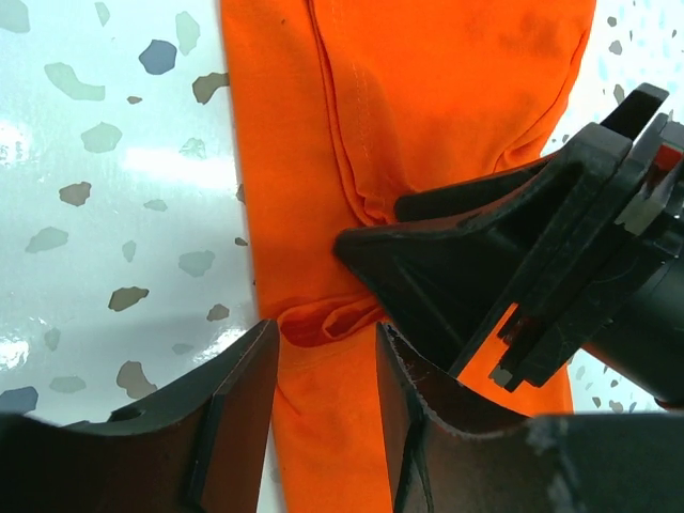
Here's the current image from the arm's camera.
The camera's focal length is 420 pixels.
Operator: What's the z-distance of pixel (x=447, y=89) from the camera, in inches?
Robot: around 8.9 inches
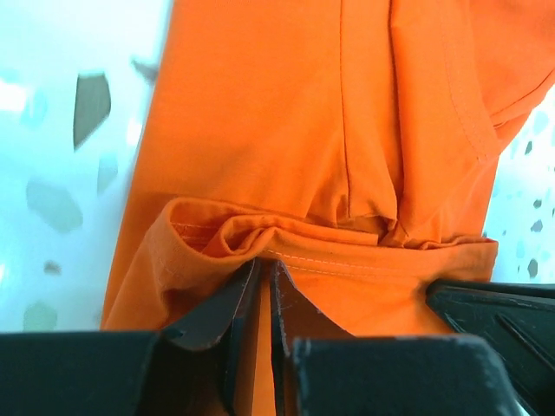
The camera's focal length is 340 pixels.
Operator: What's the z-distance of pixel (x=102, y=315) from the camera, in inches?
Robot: around 5.0 inches
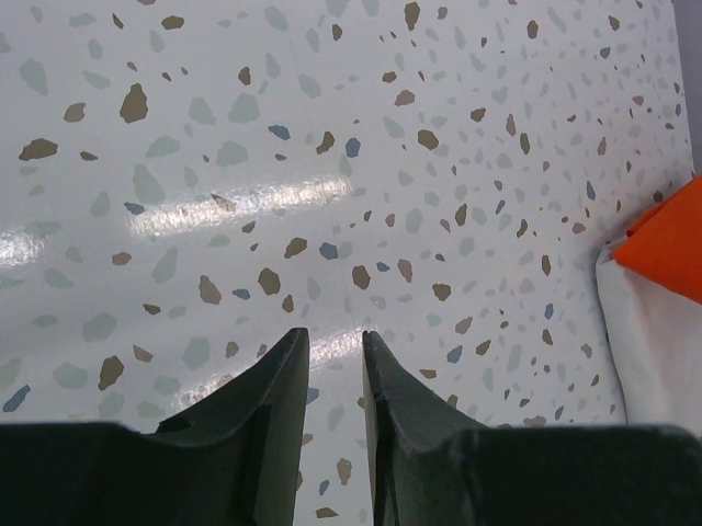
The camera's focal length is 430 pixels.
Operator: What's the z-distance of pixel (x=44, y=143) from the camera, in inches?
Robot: around 9.4 inches
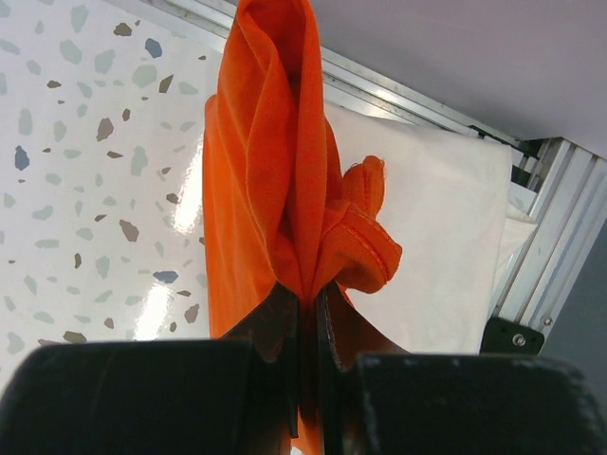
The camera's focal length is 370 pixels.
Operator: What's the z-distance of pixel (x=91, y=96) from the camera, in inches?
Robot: around 12.2 inches
